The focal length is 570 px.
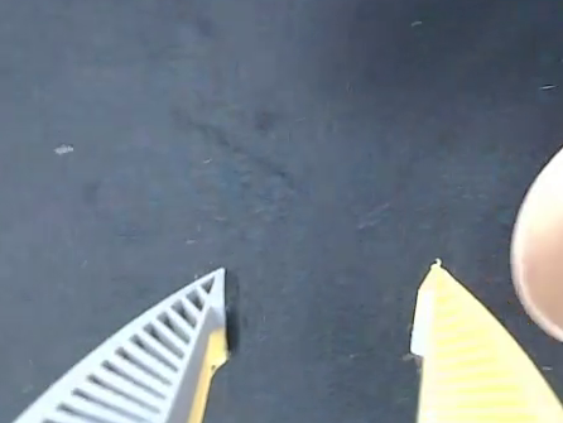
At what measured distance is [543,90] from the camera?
19.9 cm

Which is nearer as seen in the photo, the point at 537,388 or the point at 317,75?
the point at 537,388

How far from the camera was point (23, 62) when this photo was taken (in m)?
0.216

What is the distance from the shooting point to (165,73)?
211 millimetres

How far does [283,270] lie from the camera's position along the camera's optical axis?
0.234 meters

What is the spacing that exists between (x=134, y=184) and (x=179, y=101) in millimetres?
41

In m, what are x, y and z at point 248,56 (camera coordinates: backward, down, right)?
(-0.205, -0.056, -0.012)

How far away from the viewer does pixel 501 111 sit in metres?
0.202

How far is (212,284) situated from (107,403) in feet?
0.130

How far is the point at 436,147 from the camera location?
0.208 m

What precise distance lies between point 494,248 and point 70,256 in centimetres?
17.5

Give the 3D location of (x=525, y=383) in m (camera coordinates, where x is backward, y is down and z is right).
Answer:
(-0.095, 0.028, 0.040)

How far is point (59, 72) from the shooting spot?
21.5 centimetres

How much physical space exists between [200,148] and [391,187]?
7.5 centimetres

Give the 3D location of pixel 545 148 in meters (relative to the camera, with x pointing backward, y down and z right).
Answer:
(-0.205, -0.023, 0.094)

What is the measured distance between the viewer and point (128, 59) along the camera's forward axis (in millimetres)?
210

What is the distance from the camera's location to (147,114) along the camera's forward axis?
217 millimetres

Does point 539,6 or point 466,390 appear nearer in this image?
point 466,390
